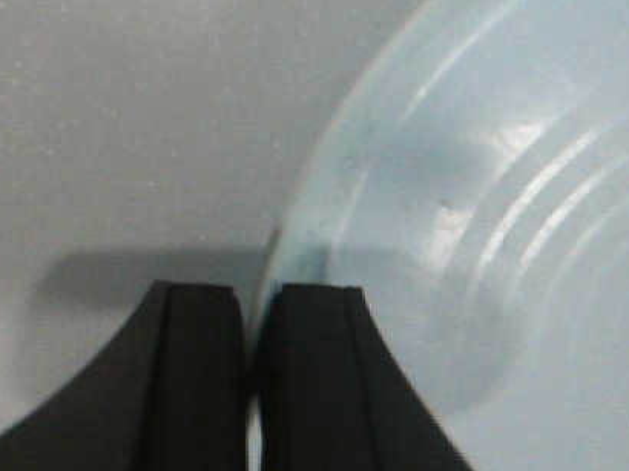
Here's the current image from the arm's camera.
**Tell me: the spot at (424,97) or the spot at (52,428), which is nearer the camera? Return JSON.**
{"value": "spot at (52,428)"}

**distance camera the spot at (344,336)
Answer in centimetres. Return JSON.**
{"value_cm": 10.2}

**In this picture, how far from the camera is the spot at (72,349) (centimetres)? Return JSON.**
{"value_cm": 13.1}

**Given 8 centimeters, is the spot at (373,186) nearer the camera than that? Return JSON.**
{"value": false}

